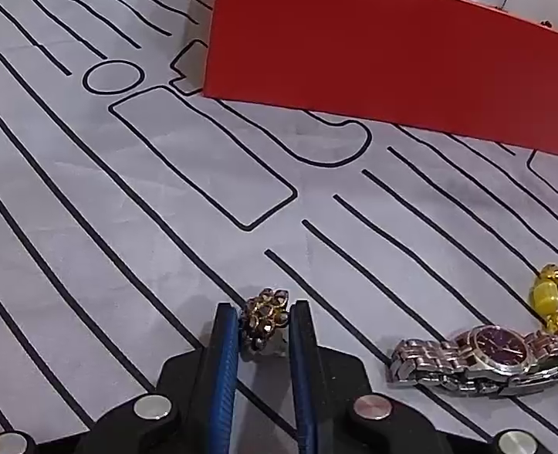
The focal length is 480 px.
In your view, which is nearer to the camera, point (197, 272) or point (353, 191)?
point (197, 272)

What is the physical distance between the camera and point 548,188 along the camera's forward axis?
0.199 m

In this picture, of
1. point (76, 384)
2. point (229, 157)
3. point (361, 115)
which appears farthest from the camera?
point (361, 115)

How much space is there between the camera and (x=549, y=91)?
0.183m

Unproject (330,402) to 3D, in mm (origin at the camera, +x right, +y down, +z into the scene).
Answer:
(10, 33, 84)

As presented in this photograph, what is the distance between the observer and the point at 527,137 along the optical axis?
0.207 meters

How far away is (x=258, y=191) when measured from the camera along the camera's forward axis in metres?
0.163

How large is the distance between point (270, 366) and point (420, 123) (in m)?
0.128

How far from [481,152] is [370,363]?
12.0 centimetres

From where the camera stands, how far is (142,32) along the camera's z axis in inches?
8.17

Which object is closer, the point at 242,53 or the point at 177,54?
the point at 242,53

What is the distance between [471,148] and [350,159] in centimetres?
6.5

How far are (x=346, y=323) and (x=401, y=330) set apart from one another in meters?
0.018

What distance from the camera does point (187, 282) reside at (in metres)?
0.138

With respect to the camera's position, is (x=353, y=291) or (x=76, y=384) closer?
(x=76, y=384)

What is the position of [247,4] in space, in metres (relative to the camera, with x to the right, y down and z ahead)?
(-0.011, -0.078, 0.153)

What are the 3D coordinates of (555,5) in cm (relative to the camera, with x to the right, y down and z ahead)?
(19.5, -14.9, 26.3)

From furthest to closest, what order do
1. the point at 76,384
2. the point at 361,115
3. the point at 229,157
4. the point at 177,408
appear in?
the point at 361,115
the point at 229,157
the point at 76,384
the point at 177,408

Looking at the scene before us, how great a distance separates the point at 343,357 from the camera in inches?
3.87

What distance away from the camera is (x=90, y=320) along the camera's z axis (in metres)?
0.124

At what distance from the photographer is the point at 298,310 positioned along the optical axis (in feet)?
0.379

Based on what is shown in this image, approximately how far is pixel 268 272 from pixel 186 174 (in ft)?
0.150

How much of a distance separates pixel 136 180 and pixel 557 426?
166mm
